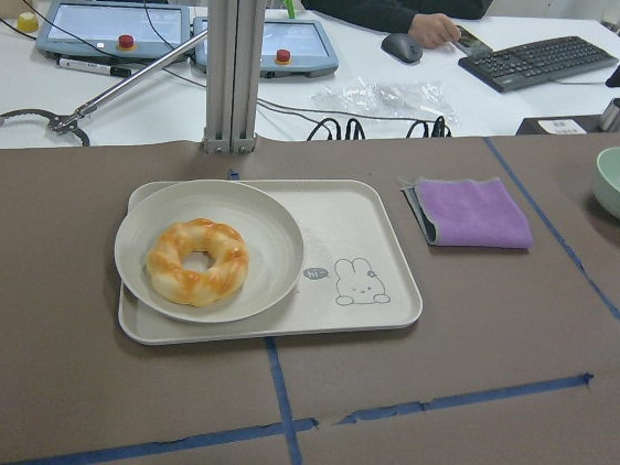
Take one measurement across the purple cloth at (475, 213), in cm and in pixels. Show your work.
True span ≈ 13.4 cm
Edge pixels: (415, 213), (522, 213)
Span in the image = 522 - 415 = 107 px
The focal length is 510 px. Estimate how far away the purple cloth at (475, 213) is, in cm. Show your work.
Depth = focal length × true span / span in the image = 510 × 13.4 / 107 = 63.9 cm
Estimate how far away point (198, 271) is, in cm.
53.8
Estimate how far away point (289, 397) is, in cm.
46.3
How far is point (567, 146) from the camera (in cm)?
81.5
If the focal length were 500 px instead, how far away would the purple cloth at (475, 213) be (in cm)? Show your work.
Depth = focal length × true span / span in the image = 500 × 13.4 / 107 = 62.6 cm
